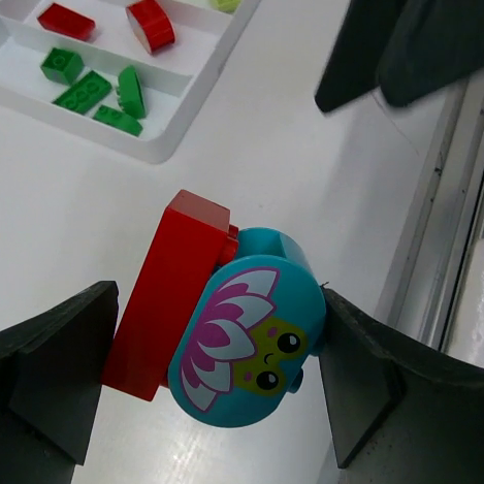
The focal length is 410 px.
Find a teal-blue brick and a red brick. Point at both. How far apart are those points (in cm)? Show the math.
Teal-blue brick: at (249, 335), depth ≈ 11.9 cm
Red brick: at (166, 296), depth ≈ 11.9 cm
Gap across the image ≈ 2.7 cm
Depth gap = 11.9 - 11.9 = 0.0 cm
Total distance = √(gap across the image² + depth gap²) = √(2.7² + 0.0²) = 2.7 cm
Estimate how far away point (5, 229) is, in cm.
40.4
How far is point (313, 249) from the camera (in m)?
0.385
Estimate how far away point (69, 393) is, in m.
0.106
